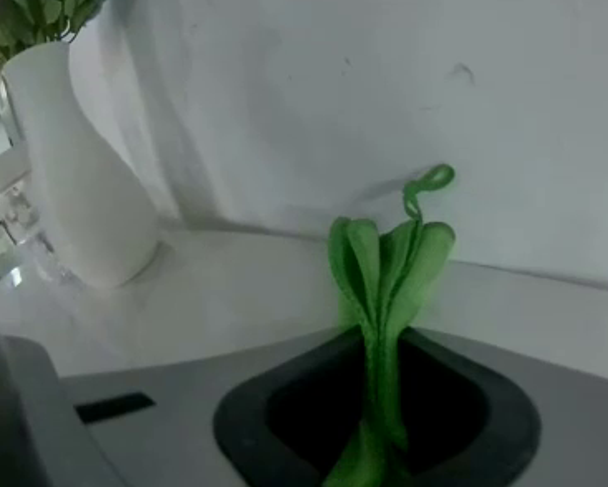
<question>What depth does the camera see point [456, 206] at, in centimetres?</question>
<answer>12.4 cm.</answer>
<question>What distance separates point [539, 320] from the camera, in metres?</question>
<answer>0.103 m.</answer>
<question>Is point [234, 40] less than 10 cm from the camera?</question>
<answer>No.</answer>
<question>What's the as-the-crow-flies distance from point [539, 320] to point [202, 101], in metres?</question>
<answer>0.279 m.</answer>
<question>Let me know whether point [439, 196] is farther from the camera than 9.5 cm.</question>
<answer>Yes.</answer>
